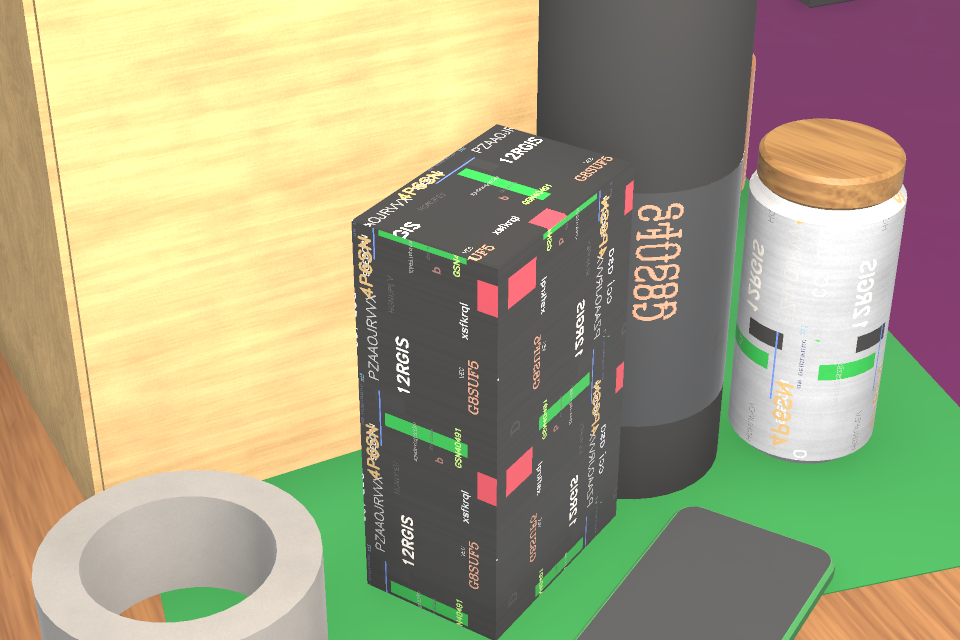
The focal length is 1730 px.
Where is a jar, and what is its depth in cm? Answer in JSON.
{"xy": [816, 288], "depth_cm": 74.6}
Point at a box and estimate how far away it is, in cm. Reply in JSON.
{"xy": [491, 372], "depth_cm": 63.1}
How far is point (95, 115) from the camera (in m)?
0.665
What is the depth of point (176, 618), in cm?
71.1
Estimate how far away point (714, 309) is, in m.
0.744
